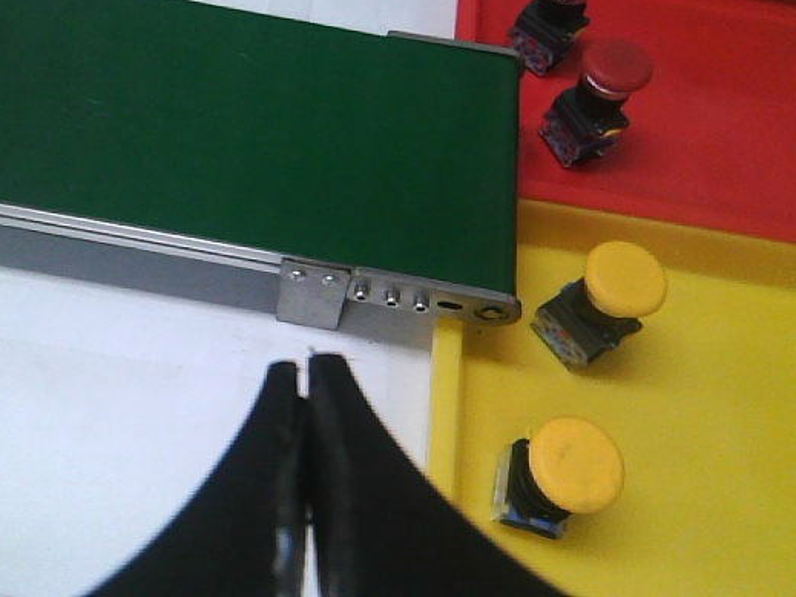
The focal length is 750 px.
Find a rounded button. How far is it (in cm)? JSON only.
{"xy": [617, 66], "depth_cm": 41.5}
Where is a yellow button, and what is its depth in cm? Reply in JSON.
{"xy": [575, 462], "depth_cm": 30.3}
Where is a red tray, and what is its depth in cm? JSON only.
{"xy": [706, 158], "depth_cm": 48.2}
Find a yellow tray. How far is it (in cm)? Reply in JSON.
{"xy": [695, 393], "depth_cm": 40.2}
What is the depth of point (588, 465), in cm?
30.3
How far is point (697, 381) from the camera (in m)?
0.406
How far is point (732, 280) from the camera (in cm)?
43.7
